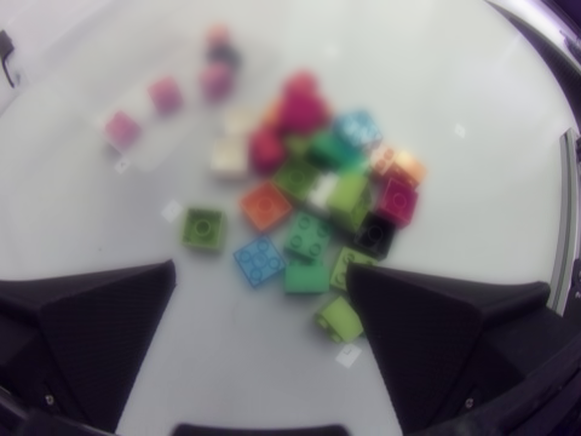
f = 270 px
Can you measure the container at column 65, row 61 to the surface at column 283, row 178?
approx. 0.188m
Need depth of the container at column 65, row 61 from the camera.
approx. 0.085m
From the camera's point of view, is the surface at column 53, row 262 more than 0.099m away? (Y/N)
Y
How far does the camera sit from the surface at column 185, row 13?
approx. 0.140m
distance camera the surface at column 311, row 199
approx. 0.217m
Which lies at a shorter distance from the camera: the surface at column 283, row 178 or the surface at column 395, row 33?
the surface at column 283, row 178
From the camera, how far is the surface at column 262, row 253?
approx. 0.208m
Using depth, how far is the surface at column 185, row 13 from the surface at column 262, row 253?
approx. 0.187m
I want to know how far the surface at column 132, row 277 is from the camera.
approx. 0.069m
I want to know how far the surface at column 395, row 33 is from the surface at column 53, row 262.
approx. 0.560m
